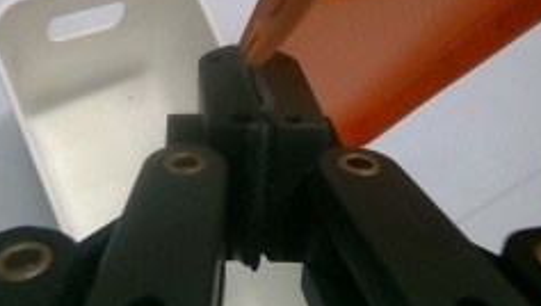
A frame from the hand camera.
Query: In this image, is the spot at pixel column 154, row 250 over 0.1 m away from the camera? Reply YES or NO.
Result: NO
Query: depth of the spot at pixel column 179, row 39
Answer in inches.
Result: ~10.5 in
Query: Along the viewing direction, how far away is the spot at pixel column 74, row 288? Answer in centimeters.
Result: ~6.1 cm
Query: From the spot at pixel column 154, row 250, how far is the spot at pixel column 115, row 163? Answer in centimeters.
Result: ~23.4 cm
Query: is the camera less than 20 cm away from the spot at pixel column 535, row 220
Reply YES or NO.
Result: NO
